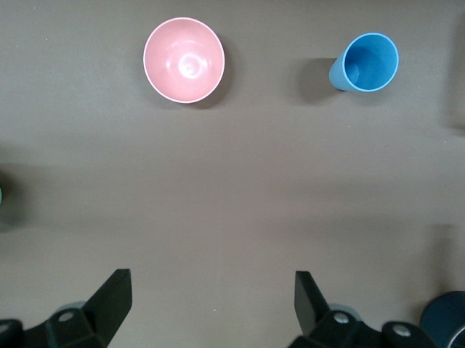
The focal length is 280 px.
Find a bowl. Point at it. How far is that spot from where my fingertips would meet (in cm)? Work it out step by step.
Where the fingertips would meet: at (215, 277), depth ≈ 16.4 cm
Bowl: at (183, 51), depth ≈ 49.8 cm
Forward = object depth − fingertip depth = 49.8 − 16.4 = 33.4 cm
Right of the fingertips ≈ -8.0 cm
Down from the fingertips ≈ -28.1 cm
Distance = √(forward² + right² + down²) = √(33.4² + (-8.0)² + (-28.1)²) = 44.4 cm
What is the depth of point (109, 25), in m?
0.508
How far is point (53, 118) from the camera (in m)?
0.541
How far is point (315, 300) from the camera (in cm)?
11.8
